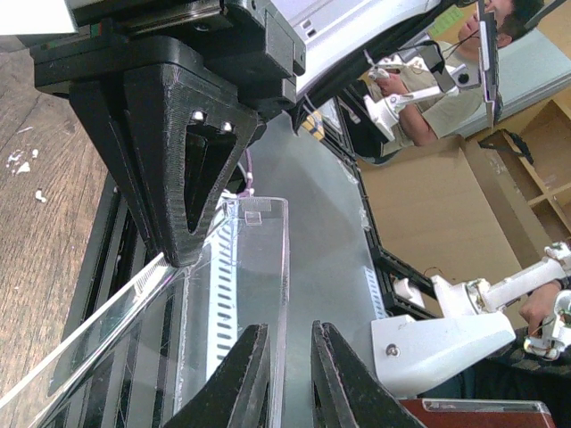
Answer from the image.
Does the spot at pixel (x=488, y=339) lie beyond 200 mm of the camera? True or false?
Answer:
true
Tell me how much more distant the spot at pixel (x=171, y=293) is than the spot at pixel (x=85, y=300). I need it in millimetres.
Answer:
62 mm
Pick the farther one: the spot at pixel (x=57, y=153) or the spot at pixel (x=362, y=148).
Answer:
the spot at pixel (x=362, y=148)
camera to the spot at pixel (x=260, y=69) distance pls
I need it in millimetres.
Answer:
136 mm
The spot at pixel (x=488, y=339) and the spot at pixel (x=171, y=293): distance? I need it in millimetres.
Answer:
425 mm
What depth would a depth sensor at the camera report for the spot at pixel (x=287, y=111)? I need it in millimetres.
Answer:
786 mm
